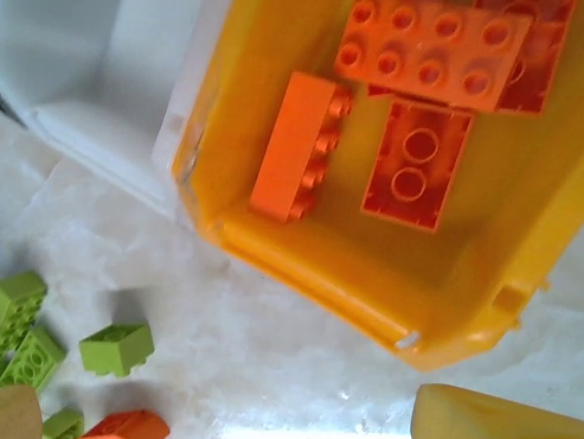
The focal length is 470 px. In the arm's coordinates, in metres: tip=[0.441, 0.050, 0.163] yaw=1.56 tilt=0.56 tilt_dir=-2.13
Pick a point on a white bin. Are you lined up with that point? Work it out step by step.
White bin: at (70, 13)
Where the gripper would land: (360, 271)
Gap right in the image ≈ -0.146 m
Gap up in the image ≈ 0.121 m
Image right, in the arm's axes = (cos(yaw), sin(yaw)) = (cos(1.56), sin(1.56)) = (0.011, 1.000)
Image up, in the arm's axes = (-sin(yaw), cos(yaw)) = (-1.000, 0.011)
Move = gap right × image right + gap up × image up = -0.146 × (0.011, 1.000) + 0.121 × (-1.000, 0.011) = (-0.123, -0.145) m
Target = tip + move = (0.441, 0.050) + (-0.123, -0.145) = (0.318, -0.095) m
Length of the move = √((-0.123)² + (-0.145)²) = 0.190 m
Lined up (within 0.02 m)? 0.190 ≥ 0.02, so no
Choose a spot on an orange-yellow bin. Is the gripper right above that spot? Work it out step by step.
Orange-yellow bin: at (342, 274)
Where the gripper would land: (360, 271)
Gap right in the image ≈ -0.006 m
Gap up in the image ≈ 0.000 m
Image right, in the arm's axes = (cos(yaw), sin(yaw)) = (cos(1.56), sin(1.56)) = (0.011, 1.000)
Image up, in the arm's axes = (-sin(yaw), cos(yaw)) = (-1.000, 0.011)
Move = gap right × image right + gap up × image up = -0.006 × (0.011, 1.000) + 0.000 × (-1.000, 0.011) = (0.000, -0.006) m
Target = tip + move = (0.441, 0.050) + (0.000, -0.006) = (0.441, 0.044) m
Length of the move = √(0.000² + (-0.006)²) = 0.006 m
Lined up (within 0.02 m)? 0.006 < 0.02, so yes
